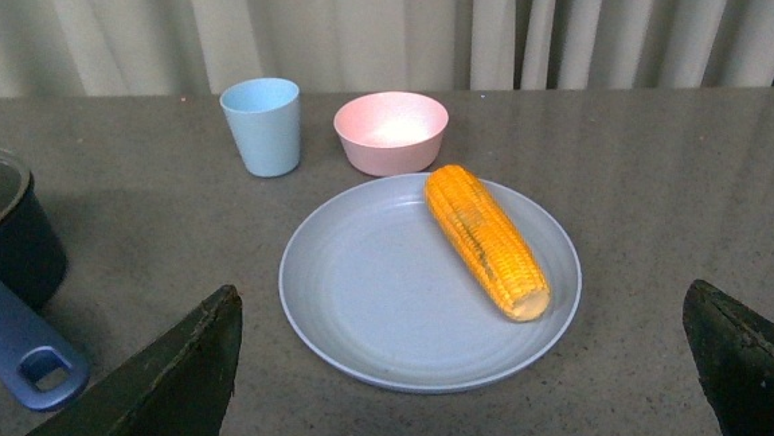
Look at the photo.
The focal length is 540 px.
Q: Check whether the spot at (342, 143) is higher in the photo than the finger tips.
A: yes
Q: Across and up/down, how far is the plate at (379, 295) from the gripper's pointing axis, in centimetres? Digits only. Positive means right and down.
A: -3.7, 21.4
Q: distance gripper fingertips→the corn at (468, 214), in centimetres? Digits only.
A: 32.1
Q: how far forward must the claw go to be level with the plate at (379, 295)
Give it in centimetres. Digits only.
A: 23.4
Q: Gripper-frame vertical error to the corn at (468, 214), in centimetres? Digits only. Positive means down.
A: 16.6
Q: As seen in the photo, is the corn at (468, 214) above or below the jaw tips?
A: above
